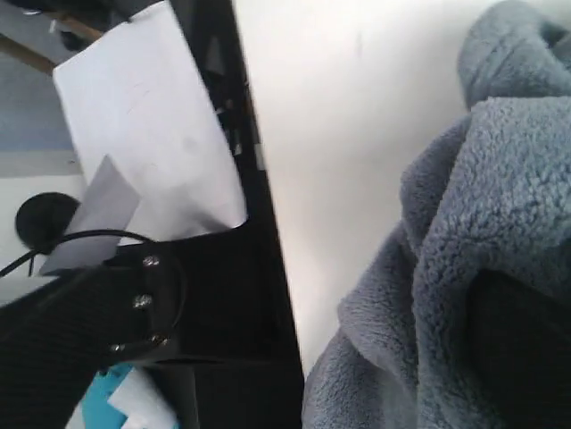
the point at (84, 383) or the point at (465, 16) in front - the point at (84, 383)
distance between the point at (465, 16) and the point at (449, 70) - 28 mm
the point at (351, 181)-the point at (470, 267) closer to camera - the point at (470, 267)
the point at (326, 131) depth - 264 mm
